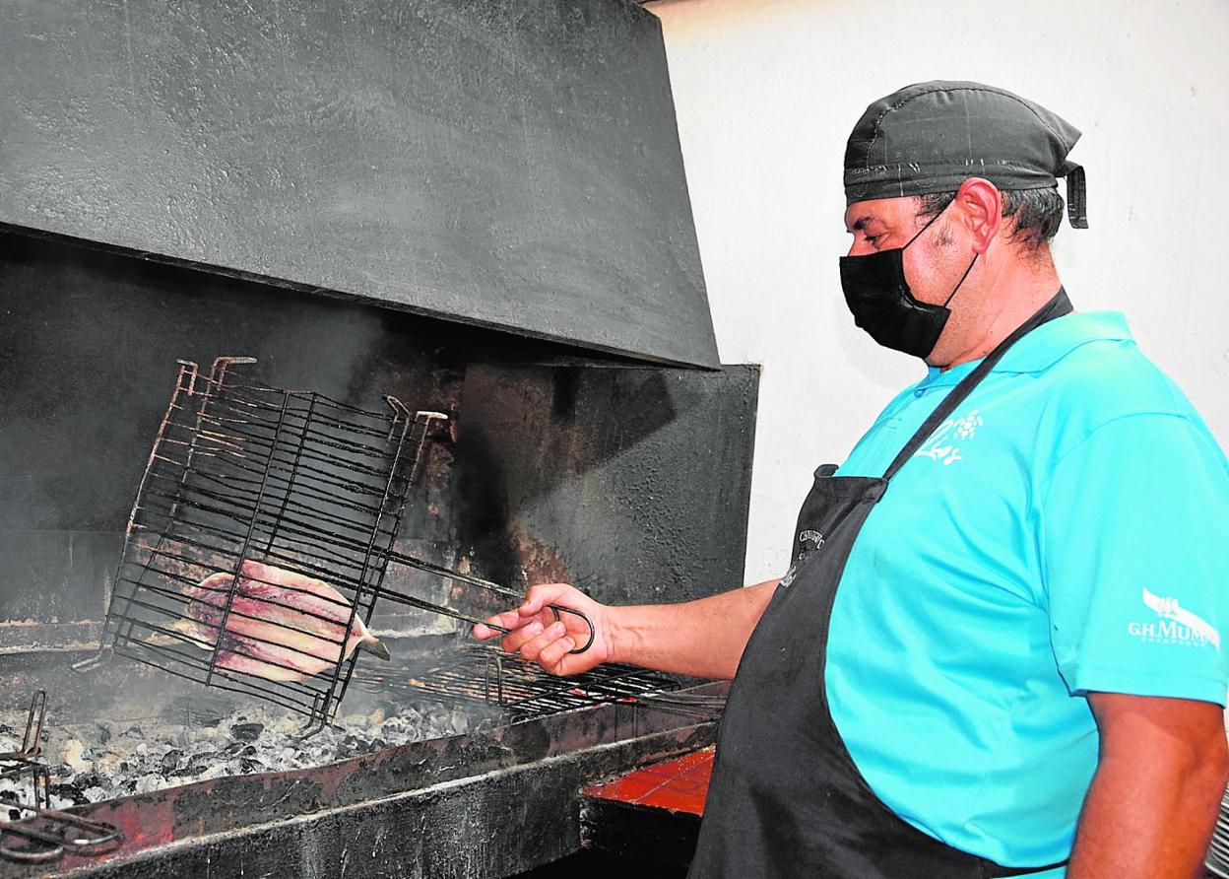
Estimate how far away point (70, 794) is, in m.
2.027
